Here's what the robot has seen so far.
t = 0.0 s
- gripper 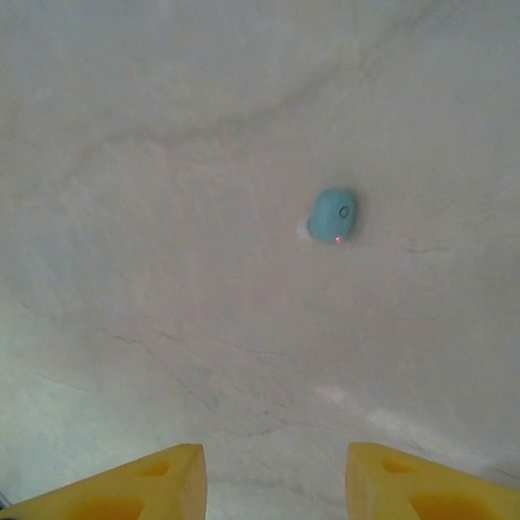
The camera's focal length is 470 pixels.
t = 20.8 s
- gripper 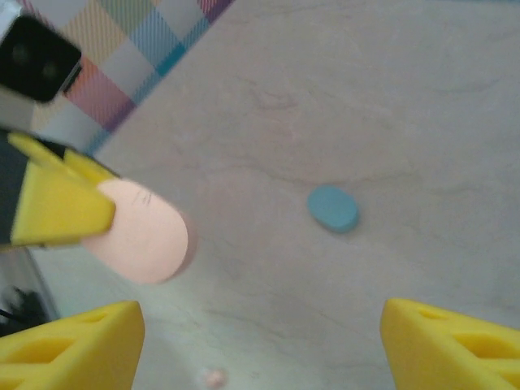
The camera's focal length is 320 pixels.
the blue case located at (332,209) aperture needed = 6.1 centimeters
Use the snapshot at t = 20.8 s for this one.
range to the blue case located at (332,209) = 34.7 centimeters
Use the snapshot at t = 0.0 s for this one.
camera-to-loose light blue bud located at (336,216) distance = 17.8 centimeters
